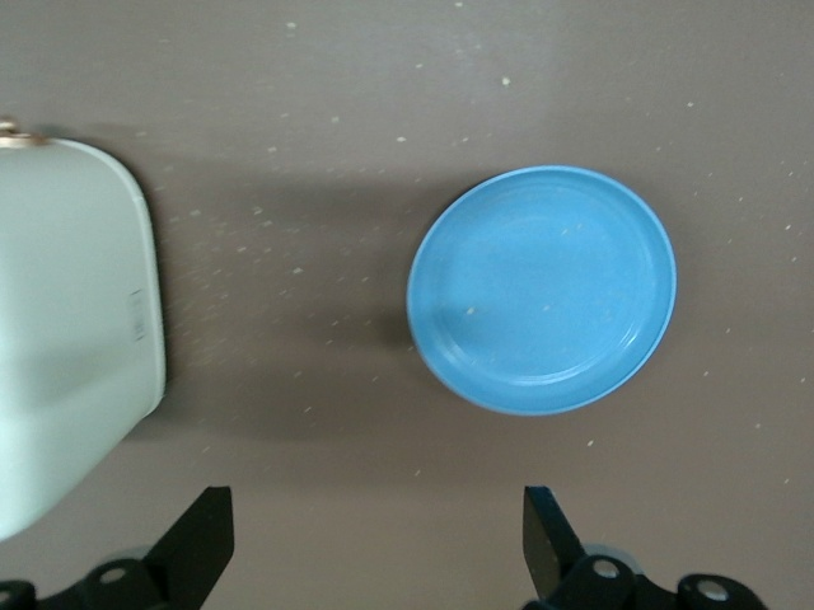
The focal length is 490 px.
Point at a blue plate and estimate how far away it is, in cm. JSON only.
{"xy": [543, 290], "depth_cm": 38.4}
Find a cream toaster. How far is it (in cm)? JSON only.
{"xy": [64, 329], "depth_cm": 28.5}
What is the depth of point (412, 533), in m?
0.489
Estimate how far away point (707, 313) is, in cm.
39.7
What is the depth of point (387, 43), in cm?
33.1
